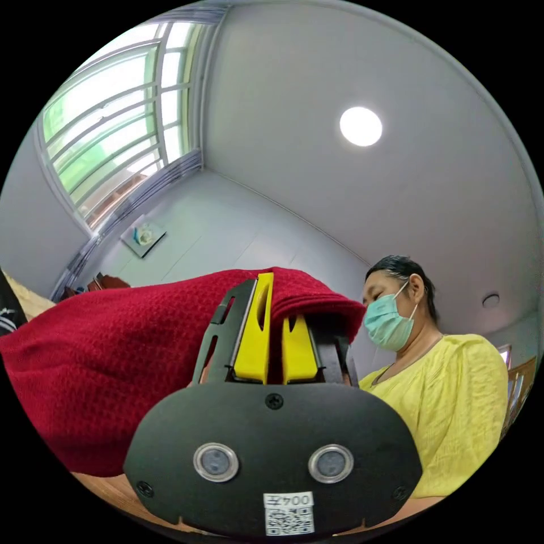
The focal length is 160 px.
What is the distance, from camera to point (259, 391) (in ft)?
0.162
